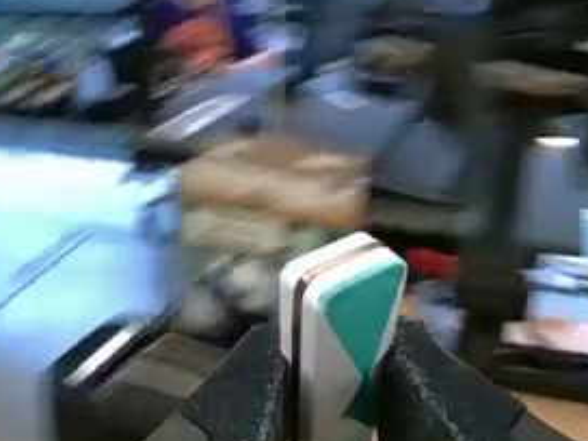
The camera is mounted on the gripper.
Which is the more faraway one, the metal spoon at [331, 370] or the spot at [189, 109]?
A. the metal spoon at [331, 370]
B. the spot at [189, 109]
B.
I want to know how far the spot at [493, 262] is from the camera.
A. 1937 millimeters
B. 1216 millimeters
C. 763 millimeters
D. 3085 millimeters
C.
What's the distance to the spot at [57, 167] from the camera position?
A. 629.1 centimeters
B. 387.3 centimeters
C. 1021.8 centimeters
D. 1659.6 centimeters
B.
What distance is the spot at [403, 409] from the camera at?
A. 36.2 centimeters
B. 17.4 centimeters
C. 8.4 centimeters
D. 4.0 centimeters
C.
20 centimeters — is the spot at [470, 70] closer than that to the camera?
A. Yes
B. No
B.
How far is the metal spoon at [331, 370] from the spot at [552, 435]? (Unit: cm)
2.9 centimeters.
